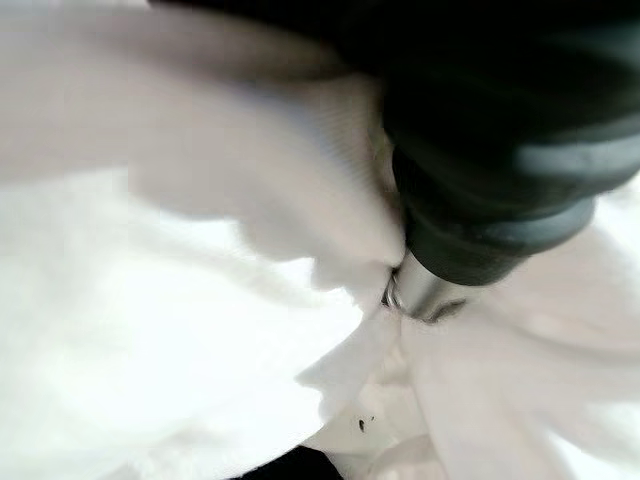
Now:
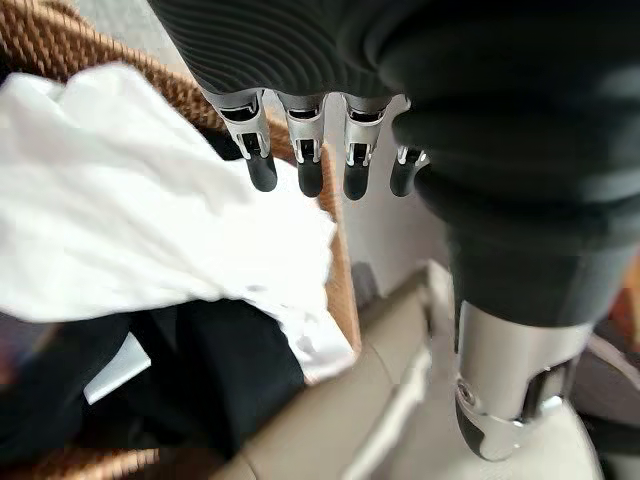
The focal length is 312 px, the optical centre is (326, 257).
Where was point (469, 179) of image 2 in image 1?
on the gripper
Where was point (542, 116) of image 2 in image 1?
on the gripper
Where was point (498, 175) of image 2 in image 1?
on the gripper
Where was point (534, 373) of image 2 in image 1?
moved
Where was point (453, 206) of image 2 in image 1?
on the gripper
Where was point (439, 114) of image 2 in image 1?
on the gripper
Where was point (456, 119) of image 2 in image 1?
on the gripper
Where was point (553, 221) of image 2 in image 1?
on the gripper
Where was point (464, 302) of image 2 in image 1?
on the gripper
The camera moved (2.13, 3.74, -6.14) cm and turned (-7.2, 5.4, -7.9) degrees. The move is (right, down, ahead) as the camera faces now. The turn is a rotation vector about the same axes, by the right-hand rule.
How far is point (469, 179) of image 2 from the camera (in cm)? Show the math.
Match in image 1: it moves with the camera, so can't triangulate
Estimated depth ≈ 6.1 cm
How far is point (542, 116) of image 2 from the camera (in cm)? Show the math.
Match in image 1: it moves with the camera, so can't triangulate
Estimated depth ≈ 4.6 cm
